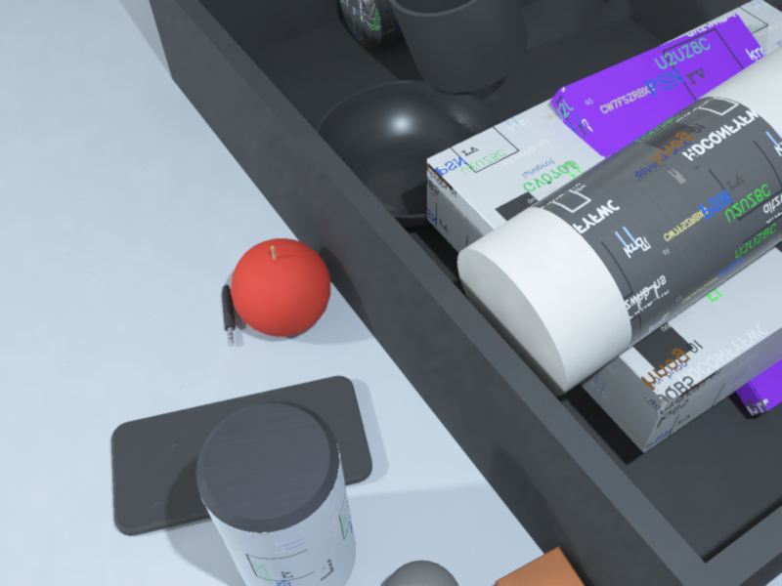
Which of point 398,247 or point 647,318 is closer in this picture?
point 647,318

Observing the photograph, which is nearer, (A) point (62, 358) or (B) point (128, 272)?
(A) point (62, 358)

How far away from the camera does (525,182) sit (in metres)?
0.513

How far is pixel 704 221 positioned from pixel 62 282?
0.442 metres

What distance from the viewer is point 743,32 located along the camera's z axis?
22.86 inches

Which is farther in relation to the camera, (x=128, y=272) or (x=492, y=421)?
(x=128, y=272)

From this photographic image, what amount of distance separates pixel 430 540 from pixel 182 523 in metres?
0.145

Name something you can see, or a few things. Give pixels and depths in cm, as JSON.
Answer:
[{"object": "plug", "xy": [228, 313], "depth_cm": 57.6}]

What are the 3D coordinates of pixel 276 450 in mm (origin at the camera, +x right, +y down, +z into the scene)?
(-53, 72, 384)

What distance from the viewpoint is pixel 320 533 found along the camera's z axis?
38.9cm

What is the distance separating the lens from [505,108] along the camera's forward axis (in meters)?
0.702

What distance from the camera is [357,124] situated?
0.661 m

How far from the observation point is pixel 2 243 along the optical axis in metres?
0.632

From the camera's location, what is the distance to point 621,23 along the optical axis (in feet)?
2.523

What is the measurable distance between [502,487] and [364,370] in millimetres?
124

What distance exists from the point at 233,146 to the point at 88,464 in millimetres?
274

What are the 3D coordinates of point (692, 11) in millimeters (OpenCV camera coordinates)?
(255, -238, 706)

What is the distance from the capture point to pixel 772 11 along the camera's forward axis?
0.608 metres
